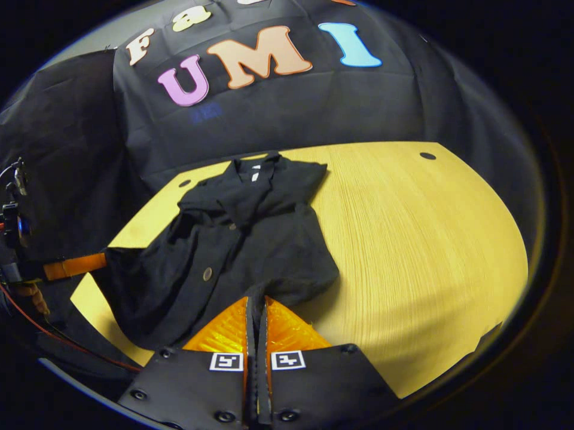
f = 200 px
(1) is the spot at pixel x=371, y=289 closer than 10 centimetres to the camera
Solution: nope
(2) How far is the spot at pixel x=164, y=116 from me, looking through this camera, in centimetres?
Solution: 76.5
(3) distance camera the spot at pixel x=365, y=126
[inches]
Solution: 26.8
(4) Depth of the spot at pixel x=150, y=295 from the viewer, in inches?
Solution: 9.5
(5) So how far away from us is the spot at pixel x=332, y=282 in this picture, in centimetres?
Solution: 22.7
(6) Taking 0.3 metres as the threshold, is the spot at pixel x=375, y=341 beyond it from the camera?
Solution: nope
